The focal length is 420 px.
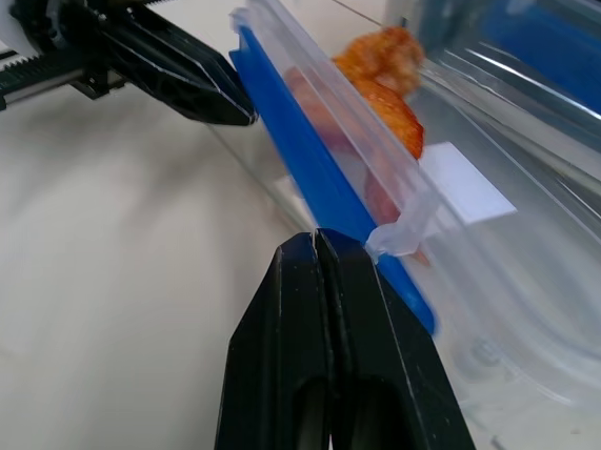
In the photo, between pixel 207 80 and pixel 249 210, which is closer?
pixel 207 80

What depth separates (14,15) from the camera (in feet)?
0.565

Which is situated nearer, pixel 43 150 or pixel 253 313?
pixel 253 313

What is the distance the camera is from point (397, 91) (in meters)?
0.213

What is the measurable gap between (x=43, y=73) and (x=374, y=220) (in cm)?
14.8

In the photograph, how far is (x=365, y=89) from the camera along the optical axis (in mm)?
200

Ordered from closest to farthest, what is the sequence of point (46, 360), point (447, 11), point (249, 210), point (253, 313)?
point (253, 313), point (46, 360), point (249, 210), point (447, 11)

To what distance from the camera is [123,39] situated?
0.566 feet

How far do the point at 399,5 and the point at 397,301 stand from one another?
0.827ft

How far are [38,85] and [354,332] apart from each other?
171 mm

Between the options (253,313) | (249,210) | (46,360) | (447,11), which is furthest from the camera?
(447,11)

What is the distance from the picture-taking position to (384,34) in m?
0.217

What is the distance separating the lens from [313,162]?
13.3 cm

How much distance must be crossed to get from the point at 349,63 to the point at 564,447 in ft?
0.592

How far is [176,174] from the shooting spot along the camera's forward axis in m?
0.226

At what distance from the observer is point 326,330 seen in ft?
0.210

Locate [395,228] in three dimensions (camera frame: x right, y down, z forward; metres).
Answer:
(0.024, 0.001, 0.104)

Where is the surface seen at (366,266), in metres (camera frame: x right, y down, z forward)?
(0.012, 0.007, 0.074)

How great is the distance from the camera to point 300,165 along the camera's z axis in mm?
139

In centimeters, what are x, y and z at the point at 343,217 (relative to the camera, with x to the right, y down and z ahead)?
(1.2, -0.2, 11.8)

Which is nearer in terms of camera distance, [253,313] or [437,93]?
[253,313]

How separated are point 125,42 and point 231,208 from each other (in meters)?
0.088

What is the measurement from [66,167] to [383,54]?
0.593ft
